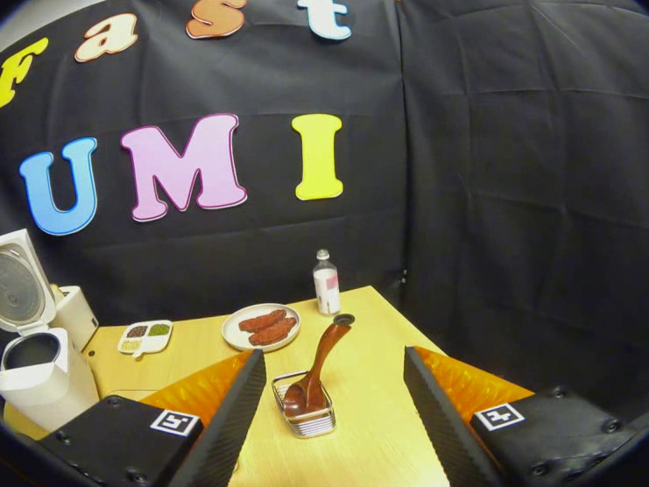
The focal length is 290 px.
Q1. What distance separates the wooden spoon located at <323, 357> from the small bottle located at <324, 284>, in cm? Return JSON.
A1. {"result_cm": 30.2}

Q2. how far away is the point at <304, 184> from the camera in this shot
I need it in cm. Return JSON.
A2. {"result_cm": 84.2}

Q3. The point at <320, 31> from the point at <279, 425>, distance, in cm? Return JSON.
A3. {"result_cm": 121.9}

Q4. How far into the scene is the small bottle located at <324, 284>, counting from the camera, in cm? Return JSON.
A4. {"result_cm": 67.5}

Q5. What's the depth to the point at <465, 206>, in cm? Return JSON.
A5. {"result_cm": 79.2}

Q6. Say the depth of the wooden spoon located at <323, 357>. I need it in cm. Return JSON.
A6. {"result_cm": 38.4}

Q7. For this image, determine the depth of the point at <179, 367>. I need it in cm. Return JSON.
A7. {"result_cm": 52.3}

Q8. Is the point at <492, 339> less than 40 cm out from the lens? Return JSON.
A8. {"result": false}

